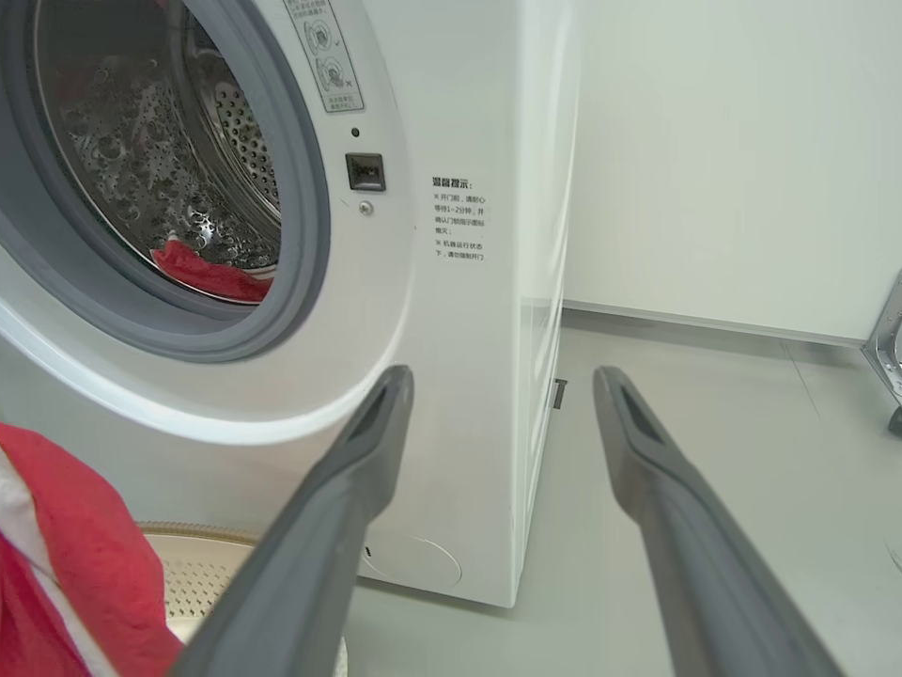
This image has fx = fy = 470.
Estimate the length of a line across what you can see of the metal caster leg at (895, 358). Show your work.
Real size ≈ 23.1 cm
Edges: (892, 290), (900, 436)
Size in pixels = sqrt((900 - 892)^2 + (436 - 290)^2) = 146 px
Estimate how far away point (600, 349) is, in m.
0.902
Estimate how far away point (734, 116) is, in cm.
64.6
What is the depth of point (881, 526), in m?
0.568
